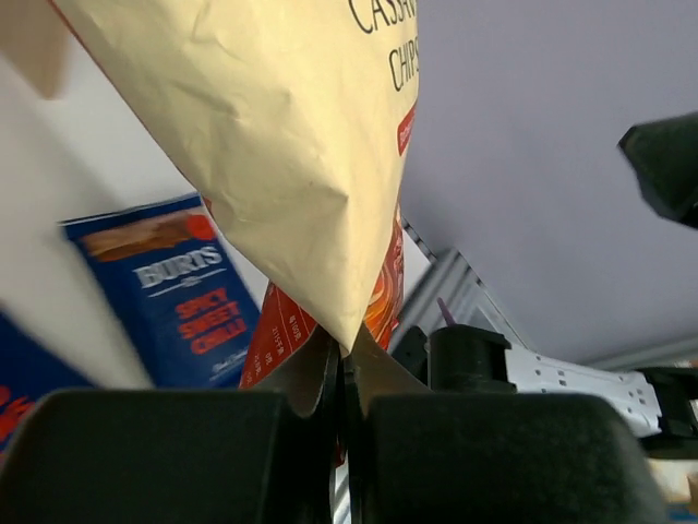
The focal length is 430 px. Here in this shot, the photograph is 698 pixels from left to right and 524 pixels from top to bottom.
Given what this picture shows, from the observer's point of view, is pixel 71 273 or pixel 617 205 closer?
pixel 71 273

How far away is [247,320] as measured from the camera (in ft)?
1.345

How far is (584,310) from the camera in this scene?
68.0 centimetres

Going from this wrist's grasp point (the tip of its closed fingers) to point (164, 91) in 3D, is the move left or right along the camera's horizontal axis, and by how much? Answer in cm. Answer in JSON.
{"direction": "left", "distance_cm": 3.5}

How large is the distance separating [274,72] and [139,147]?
413mm

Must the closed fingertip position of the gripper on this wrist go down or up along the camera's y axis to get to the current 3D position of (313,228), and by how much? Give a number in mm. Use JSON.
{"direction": "up", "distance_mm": 28}

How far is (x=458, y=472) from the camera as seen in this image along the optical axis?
30mm

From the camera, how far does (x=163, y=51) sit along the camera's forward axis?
0.259 feet

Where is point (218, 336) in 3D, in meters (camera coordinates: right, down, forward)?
(-0.118, 0.063, 0.381)

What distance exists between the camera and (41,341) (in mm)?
313

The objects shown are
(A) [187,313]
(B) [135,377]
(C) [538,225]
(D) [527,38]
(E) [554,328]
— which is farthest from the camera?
(E) [554,328]

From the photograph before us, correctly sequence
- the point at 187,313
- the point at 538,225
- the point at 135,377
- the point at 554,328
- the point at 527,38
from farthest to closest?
the point at 554,328, the point at 538,225, the point at 527,38, the point at 187,313, the point at 135,377

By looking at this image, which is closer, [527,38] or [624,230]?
[527,38]

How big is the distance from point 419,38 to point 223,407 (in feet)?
2.134

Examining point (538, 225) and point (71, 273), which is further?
point (538, 225)

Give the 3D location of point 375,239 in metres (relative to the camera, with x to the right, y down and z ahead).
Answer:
(0.007, -0.007, 0.118)

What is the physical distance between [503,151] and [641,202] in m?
0.194

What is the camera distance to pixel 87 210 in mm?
377

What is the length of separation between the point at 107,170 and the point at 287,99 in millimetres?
388

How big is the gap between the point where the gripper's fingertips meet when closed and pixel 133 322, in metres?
0.262

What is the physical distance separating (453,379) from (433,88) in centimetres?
42.2

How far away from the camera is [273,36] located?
85 millimetres

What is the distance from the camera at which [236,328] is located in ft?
1.302

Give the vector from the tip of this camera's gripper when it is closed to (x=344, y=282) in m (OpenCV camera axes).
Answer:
(0.000, -0.015, -0.046)

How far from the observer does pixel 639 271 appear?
2.002 ft

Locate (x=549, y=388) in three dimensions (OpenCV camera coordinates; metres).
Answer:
(0.189, 0.116, 0.403)

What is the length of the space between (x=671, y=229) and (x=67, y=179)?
2.331 ft
